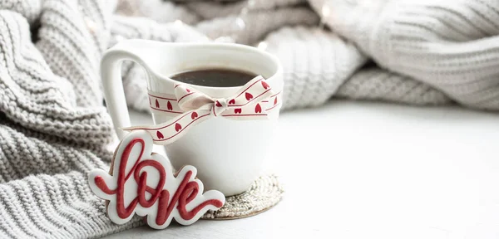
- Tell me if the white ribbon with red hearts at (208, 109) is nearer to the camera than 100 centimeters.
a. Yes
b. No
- a
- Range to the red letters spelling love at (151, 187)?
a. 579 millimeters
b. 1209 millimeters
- a
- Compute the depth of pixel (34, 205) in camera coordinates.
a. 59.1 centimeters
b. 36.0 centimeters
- a
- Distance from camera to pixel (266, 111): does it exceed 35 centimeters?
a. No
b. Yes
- b
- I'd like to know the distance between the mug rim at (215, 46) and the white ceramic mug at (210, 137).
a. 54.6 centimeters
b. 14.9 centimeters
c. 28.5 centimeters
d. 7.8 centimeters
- d
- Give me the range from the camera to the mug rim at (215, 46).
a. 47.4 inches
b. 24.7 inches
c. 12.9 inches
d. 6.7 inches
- b
